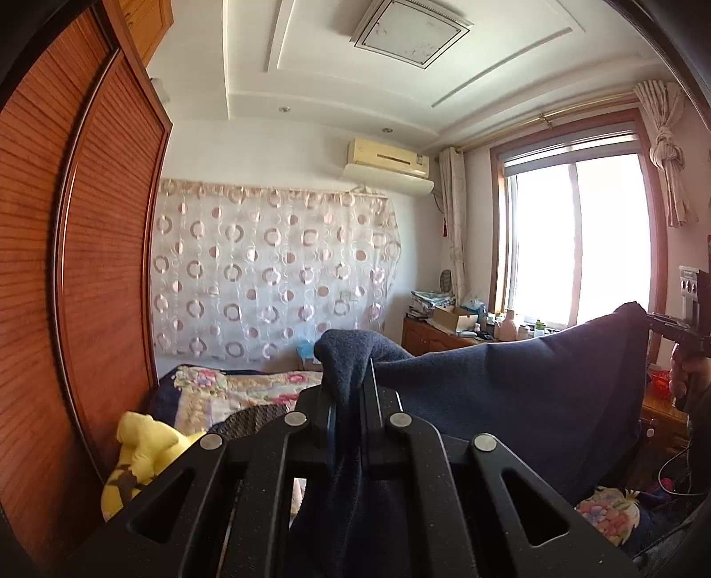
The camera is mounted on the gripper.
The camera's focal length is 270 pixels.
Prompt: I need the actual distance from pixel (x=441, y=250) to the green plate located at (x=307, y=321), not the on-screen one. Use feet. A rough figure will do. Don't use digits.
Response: Not in this picture

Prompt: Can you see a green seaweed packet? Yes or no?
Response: No

Prompt: Point to a yellow plush toy.
Response: (x=137, y=448)

Prompt: Which one's nearer, pixel (x=253, y=78) or pixel (x=151, y=214)?
Response: Pixel (x=151, y=214)

